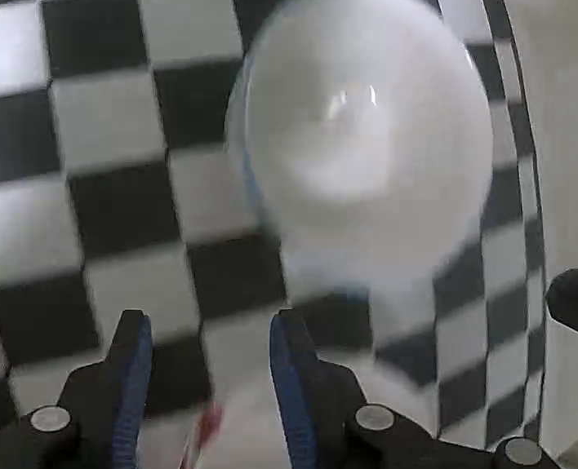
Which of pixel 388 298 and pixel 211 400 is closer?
pixel 211 400

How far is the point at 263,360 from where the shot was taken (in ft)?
0.77

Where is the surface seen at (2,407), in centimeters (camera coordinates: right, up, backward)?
(-12.0, -7.9, -18.3)

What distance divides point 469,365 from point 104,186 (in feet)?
0.79

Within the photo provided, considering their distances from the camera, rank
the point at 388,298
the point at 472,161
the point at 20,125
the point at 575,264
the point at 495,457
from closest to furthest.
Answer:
the point at 495,457
the point at 20,125
the point at 472,161
the point at 388,298
the point at 575,264

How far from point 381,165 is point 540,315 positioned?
7.38 inches

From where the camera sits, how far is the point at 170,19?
0.659 ft

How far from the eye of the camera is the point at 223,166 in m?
0.22

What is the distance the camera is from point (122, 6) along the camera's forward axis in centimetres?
19.1

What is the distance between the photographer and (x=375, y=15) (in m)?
0.19

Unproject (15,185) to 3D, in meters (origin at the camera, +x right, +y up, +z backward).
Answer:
(-0.109, 0.018, -0.179)

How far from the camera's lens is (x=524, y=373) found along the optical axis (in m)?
0.33

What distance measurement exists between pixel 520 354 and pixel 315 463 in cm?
29.8

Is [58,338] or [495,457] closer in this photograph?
[495,457]

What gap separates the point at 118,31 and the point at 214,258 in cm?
10.8

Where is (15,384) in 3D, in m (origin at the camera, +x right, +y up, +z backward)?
(-0.114, -0.067, -0.185)

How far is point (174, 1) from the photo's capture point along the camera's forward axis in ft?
0.66

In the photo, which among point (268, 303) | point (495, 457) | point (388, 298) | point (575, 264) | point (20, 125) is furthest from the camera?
point (575, 264)

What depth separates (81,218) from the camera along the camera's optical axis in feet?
0.63

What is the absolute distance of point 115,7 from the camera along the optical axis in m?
0.19

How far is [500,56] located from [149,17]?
22.4cm

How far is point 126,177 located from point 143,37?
0.201 ft
